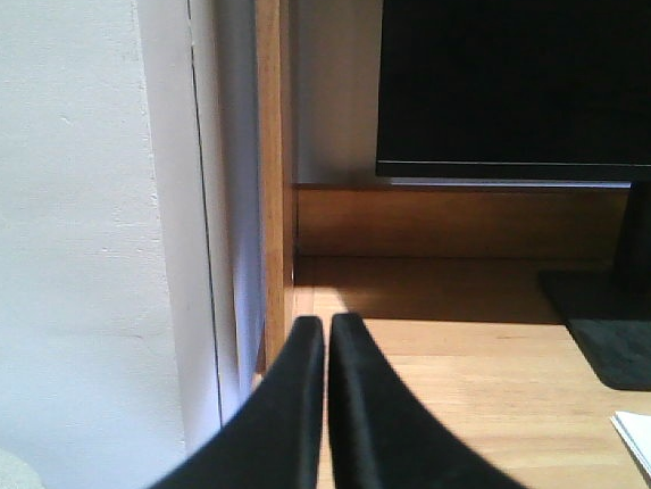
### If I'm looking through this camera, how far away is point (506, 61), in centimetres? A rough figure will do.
38 cm

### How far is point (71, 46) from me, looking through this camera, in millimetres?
315 mm

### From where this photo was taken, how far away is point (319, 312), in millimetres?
523 mm

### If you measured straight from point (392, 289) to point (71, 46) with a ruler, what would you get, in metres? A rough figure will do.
0.36 m

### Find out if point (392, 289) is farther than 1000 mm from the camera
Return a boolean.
False

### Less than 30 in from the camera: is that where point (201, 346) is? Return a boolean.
True

